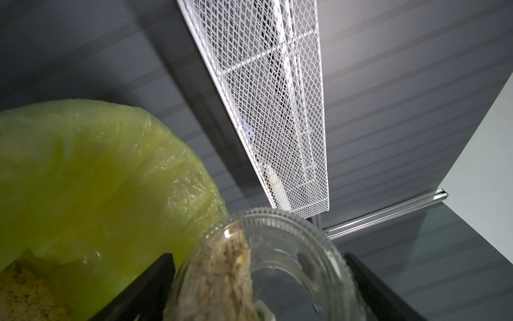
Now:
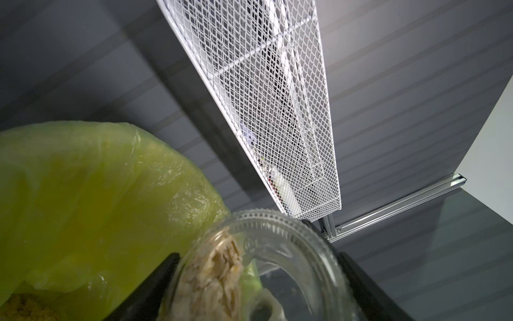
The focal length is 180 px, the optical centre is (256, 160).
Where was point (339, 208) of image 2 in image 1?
[327, 209]
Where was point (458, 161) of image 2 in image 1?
[442, 177]
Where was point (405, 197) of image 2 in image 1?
[391, 206]
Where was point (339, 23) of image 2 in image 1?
[339, 36]
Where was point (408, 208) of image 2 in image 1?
[392, 217]
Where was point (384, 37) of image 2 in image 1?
[379, 53]
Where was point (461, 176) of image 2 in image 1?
[443, 191]
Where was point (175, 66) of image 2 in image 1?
[183, 60]
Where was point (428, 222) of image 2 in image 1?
[409, 232]
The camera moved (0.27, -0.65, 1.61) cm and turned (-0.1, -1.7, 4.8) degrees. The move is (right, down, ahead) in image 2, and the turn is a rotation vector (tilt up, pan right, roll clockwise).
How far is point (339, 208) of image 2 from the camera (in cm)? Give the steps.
Same point in image 1: (327, 209)
Lens distortion: small
Without the rotation = (327, 209) rotated by (0.1, 1.7, -4.8) degrees = (337, 203)
Shift in y = 203 - 208 = -5 px, too small to triangulate
Depth by eye ≈ 34.5 cm
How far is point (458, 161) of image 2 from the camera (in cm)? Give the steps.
Same point in image 1: (442, 177)
Lens distortion: small
Without the rotation = (442, 177) rotated by (0.1, 1.7, -4.8) degrees = (454, 161)
Shift in x = 454 - 458 = -4 px, too small to triangulate
Depth by eye ≈ 59.3 cm
